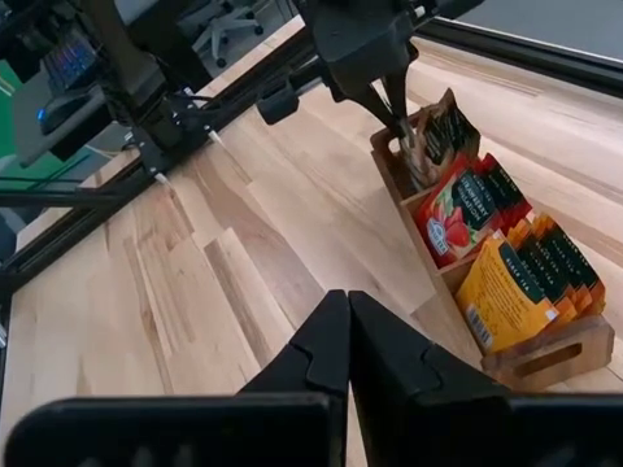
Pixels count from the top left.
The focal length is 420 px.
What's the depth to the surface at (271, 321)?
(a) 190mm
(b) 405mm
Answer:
b
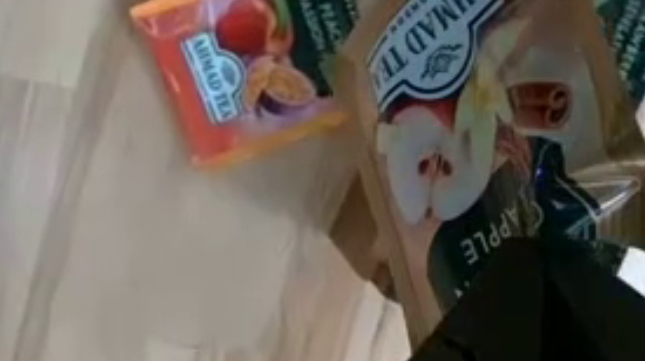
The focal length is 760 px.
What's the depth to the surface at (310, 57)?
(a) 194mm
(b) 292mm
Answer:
b
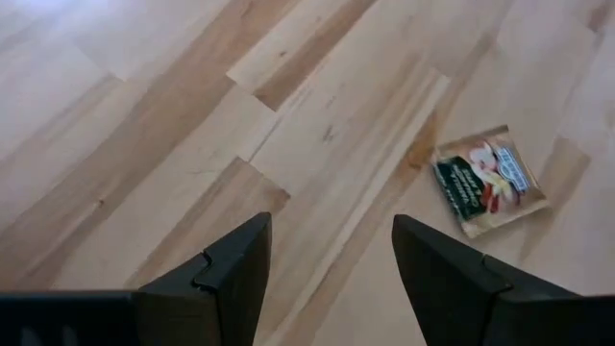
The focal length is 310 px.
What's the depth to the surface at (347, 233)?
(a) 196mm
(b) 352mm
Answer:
a
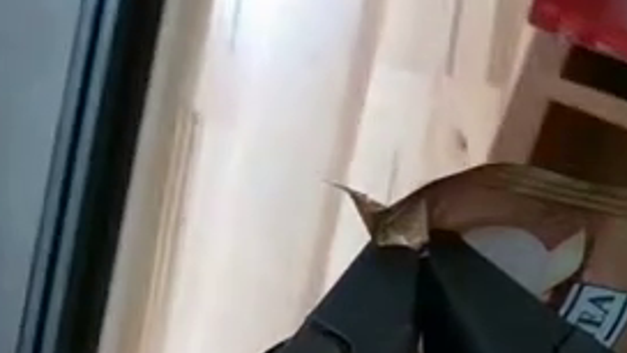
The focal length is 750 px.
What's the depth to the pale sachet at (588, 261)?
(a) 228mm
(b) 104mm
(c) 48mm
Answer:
b
